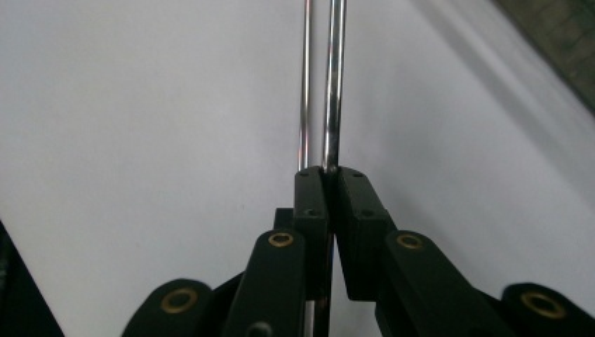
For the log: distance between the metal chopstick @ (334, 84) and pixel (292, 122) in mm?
35 mm
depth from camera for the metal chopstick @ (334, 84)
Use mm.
121 mm
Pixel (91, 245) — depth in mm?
147 mm
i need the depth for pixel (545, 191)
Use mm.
136 mm
